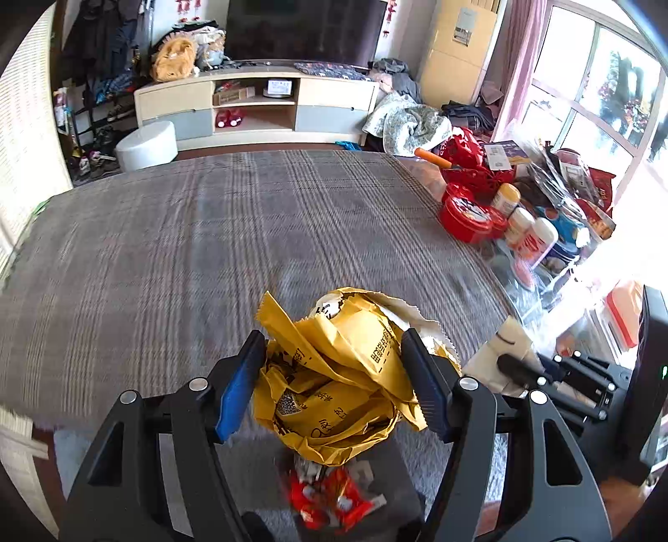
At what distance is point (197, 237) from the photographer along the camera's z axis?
1.114 feet

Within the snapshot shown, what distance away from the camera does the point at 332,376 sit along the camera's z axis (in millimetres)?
87

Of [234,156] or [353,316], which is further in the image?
[234,156]

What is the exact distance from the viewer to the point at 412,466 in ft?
0.626

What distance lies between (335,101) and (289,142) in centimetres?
39.5

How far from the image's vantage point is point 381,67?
1.435 m

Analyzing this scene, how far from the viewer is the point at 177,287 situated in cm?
28.2

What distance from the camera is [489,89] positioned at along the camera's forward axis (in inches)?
53.45

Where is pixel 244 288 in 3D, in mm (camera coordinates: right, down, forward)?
(-109, 24, 299)

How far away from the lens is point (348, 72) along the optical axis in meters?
1.298

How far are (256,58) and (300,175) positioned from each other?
1533 millimetres

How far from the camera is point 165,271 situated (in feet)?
0.961

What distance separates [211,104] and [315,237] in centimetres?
136.3

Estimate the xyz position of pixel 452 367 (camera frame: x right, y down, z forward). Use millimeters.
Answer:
(42, 35, 79)

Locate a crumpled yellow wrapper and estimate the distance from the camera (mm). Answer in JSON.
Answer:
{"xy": [338, 387], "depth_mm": 95}

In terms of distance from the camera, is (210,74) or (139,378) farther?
(210,74)

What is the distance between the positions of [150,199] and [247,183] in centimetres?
19.7

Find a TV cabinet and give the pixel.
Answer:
(259,109)

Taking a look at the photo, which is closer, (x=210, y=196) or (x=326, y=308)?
(x=326, y=308)

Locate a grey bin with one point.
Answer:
[397,500]
